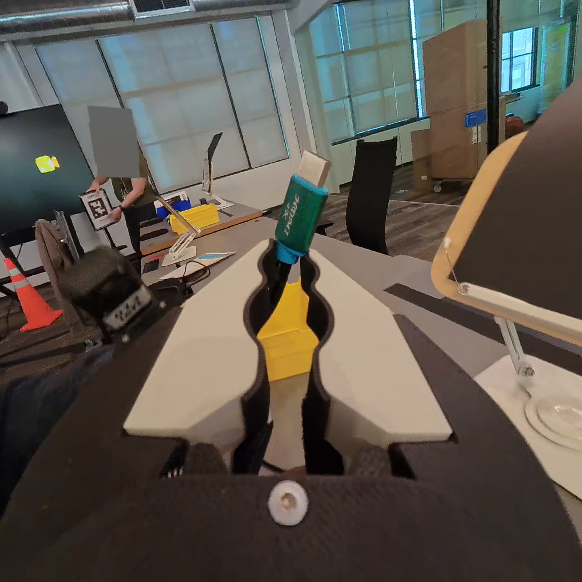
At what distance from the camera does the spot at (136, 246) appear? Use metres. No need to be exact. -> 2.9
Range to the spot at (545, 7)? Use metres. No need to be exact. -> 4.1
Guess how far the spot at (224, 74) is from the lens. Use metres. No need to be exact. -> 4.7
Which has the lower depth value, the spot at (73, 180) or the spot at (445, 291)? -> spot at (445, 291)
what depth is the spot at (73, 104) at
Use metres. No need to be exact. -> 4.1
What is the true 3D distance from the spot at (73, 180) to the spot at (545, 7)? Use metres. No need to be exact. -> 6.1
